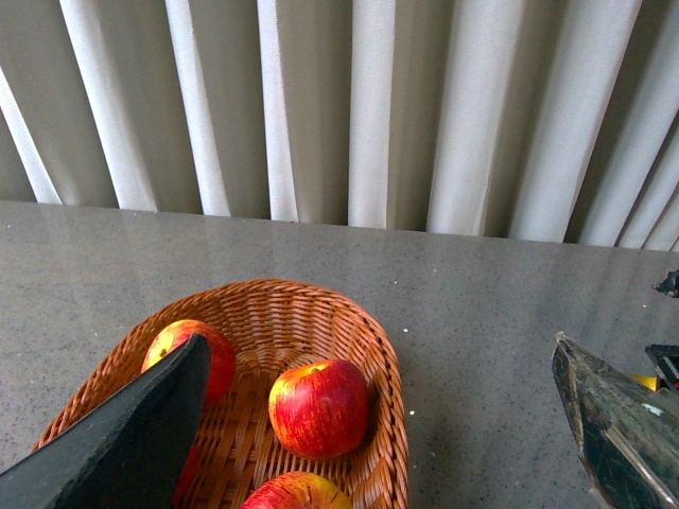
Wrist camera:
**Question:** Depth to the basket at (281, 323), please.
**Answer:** 43.3 centimeters

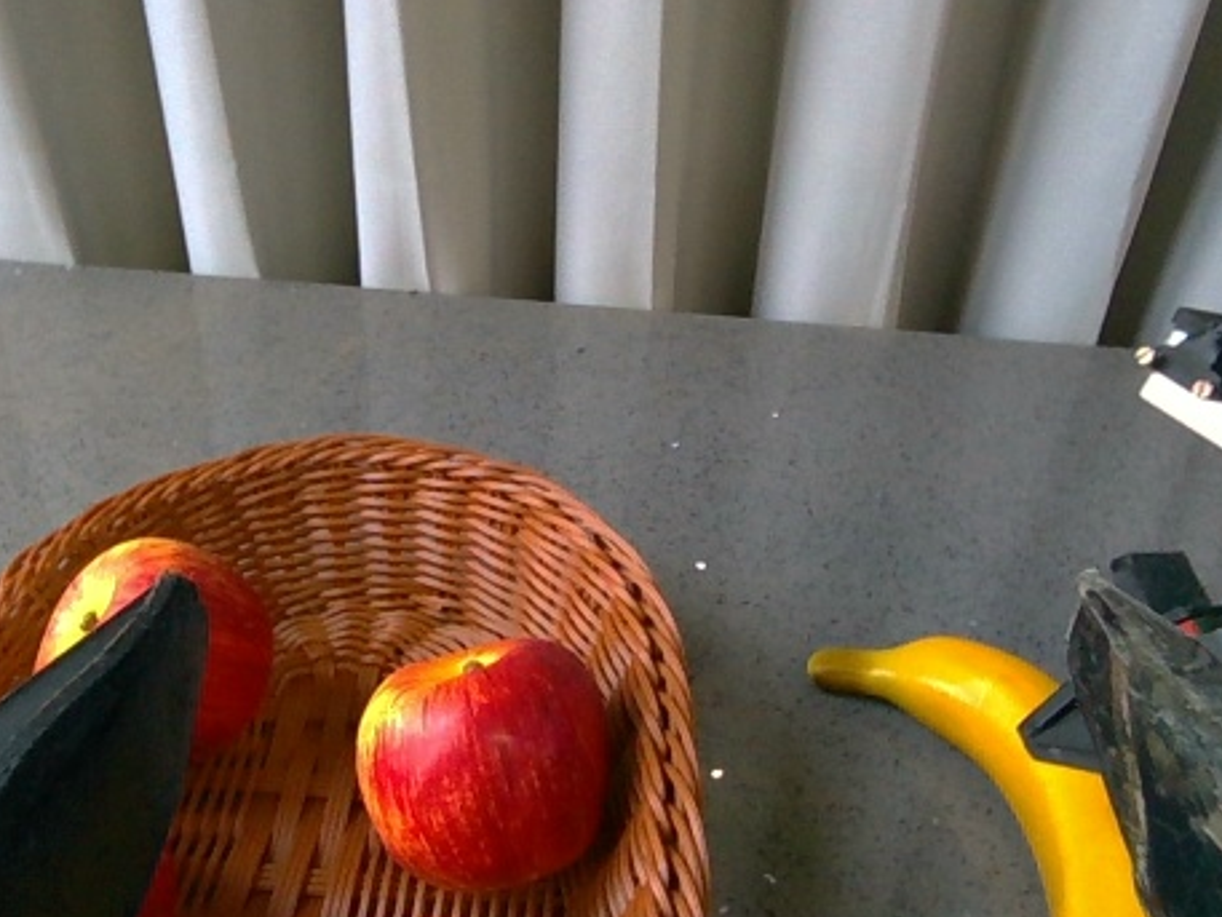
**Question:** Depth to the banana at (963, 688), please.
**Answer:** 38.3 centimeters

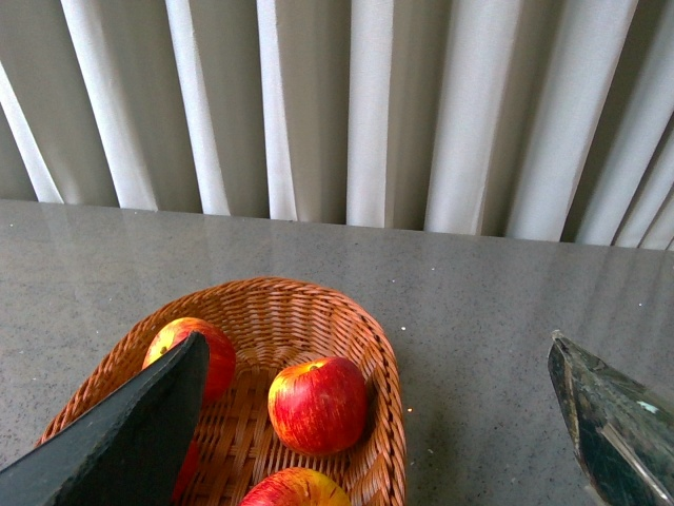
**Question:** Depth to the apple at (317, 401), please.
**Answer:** 28.4 centimeters

